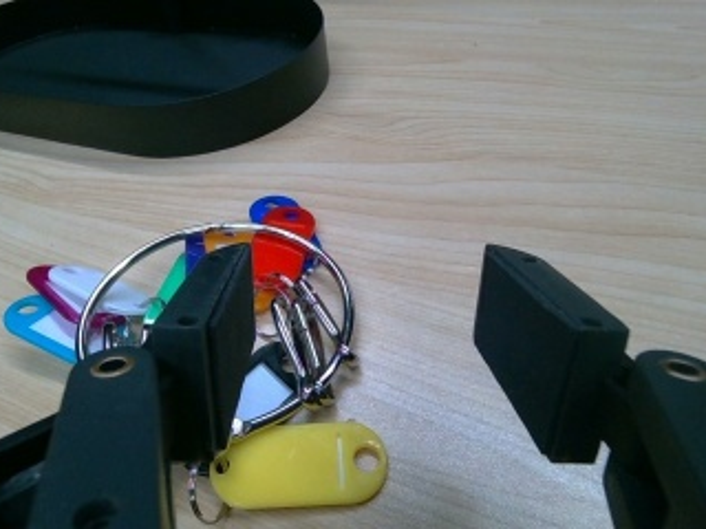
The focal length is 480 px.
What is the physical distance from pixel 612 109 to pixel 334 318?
181 millimetres

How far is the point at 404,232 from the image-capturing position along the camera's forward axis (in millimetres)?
193

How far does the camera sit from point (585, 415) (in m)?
0.076

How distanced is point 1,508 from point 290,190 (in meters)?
0.173

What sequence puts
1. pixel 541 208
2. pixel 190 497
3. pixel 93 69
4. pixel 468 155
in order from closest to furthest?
pixel 190 497, pixel 541 208, pixel 468 155, pixel 93 69

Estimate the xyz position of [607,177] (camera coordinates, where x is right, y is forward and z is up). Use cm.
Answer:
(10.6, 20.6, 3.7)

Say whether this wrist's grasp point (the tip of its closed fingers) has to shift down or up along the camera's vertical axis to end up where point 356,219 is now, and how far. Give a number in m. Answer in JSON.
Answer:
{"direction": "up", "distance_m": 0.025}

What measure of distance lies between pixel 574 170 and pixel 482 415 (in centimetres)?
12.4

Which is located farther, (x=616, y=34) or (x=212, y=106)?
(x=616, y=34)

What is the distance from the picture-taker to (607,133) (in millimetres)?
228

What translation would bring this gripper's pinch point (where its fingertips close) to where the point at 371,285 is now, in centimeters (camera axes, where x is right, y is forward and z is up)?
(0.4, 6.3, -0.1)

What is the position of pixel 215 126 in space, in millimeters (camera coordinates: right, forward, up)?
(-69, 234, 68)

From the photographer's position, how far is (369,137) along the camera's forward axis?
0.791ft

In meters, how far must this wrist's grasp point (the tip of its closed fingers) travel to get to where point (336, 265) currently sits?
0.059

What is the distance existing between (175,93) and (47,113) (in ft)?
0.237

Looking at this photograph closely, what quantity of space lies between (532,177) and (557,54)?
0.122 meters

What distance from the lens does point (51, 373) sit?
6.25 inches

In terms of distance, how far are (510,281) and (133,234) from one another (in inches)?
6.73

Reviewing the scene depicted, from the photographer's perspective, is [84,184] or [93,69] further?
[93,69]

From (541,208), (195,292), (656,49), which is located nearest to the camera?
(195,292)

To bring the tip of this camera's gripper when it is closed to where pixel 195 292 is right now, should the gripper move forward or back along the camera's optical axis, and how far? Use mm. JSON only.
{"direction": "back", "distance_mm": 32}

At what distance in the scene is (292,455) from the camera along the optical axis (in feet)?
0.421

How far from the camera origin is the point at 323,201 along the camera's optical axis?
0.210 metres

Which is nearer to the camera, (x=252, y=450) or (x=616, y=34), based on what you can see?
(x=252, y=450)

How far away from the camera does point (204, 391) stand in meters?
0.071

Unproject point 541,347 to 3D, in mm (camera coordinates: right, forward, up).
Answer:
(31, 80, -14)

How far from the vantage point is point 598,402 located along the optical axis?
0.246ft
